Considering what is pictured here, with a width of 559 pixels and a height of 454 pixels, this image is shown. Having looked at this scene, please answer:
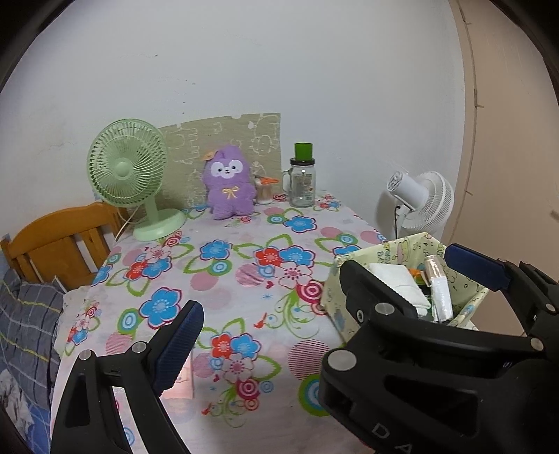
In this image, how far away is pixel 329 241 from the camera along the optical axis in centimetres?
46.7

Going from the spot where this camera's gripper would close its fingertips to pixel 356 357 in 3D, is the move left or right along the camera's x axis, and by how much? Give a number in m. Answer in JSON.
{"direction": "right", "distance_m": 0.021}

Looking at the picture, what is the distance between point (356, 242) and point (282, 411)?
374mm

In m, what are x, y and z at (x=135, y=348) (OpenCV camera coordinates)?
(-0.060, 0.043, 0.066)

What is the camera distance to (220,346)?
10.18 inches

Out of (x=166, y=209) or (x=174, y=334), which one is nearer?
(x=174, y=334)

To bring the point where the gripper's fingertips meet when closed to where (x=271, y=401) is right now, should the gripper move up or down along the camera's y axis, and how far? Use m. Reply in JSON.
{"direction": "down", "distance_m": 0.142}

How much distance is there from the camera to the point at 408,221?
0.74 m

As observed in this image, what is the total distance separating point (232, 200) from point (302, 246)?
23.9 cm

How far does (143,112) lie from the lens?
0.46 metres

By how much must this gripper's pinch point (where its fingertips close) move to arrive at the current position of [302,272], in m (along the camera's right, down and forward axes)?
(0.037, 0.016, 0.255)

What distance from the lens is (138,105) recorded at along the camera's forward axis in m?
0.44

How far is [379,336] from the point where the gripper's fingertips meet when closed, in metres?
0.08

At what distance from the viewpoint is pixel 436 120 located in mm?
720

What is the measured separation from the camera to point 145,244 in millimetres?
481

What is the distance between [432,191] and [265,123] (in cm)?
65.1

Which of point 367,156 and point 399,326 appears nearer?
point 399,326

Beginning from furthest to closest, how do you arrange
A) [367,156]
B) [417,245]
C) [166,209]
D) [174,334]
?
[367,156] > [166,209] > [417,245] > [174,334]

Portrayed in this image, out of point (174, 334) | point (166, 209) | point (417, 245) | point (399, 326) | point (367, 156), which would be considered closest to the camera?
point (399, 326)

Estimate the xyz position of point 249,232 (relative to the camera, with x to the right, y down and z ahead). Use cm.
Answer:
(-7.7, -2.8, 51.1)

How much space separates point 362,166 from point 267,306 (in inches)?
27.13

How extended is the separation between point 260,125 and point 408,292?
61.7 centimetres

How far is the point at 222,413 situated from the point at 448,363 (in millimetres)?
235

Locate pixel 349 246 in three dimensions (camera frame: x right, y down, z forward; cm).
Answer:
(14.6, 0.6, 45.0)

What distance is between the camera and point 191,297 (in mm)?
335

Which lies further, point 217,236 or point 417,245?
point 217,236

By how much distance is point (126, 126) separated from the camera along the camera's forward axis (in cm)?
31.8
